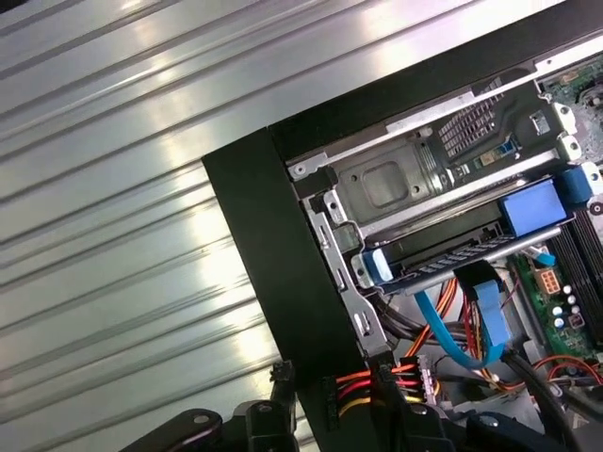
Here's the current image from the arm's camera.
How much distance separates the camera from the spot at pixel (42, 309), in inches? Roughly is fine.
Somewhere near 14 inches.

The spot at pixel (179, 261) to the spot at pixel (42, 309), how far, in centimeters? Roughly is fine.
About 15 centimeters, straight-line.

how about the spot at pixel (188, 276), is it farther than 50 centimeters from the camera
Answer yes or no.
No

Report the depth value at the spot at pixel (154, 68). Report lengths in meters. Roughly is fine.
Depth: 0.36 meters.

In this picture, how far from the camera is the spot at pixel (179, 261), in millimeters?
363 millimeters, roughly.

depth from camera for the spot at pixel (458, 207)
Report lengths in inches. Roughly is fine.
Estimated at 8 inches.

